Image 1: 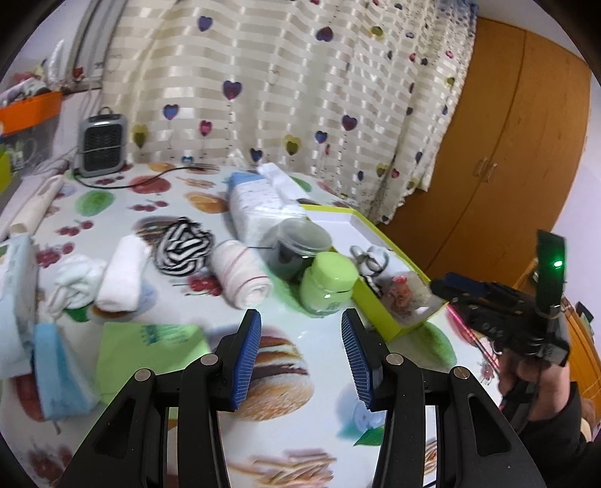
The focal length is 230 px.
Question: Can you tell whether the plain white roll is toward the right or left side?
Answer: left

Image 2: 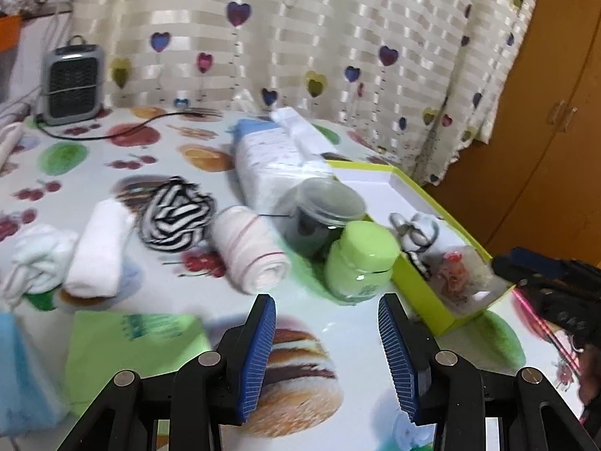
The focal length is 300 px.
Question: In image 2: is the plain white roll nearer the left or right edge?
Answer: left

